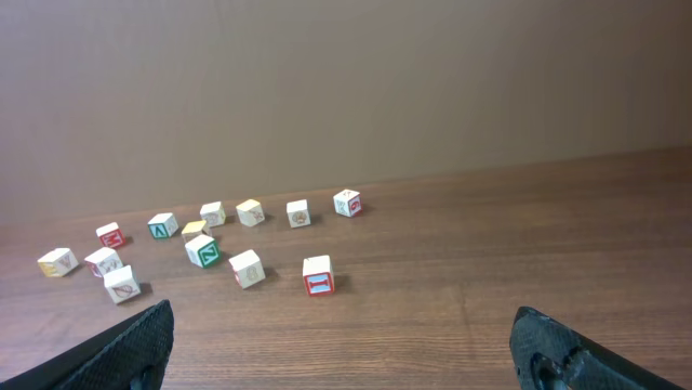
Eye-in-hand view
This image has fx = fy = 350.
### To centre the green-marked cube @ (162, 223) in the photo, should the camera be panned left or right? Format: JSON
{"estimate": "left"}

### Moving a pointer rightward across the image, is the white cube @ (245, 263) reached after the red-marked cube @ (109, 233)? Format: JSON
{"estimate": "yes"}

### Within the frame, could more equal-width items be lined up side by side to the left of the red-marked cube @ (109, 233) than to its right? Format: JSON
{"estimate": "no"}

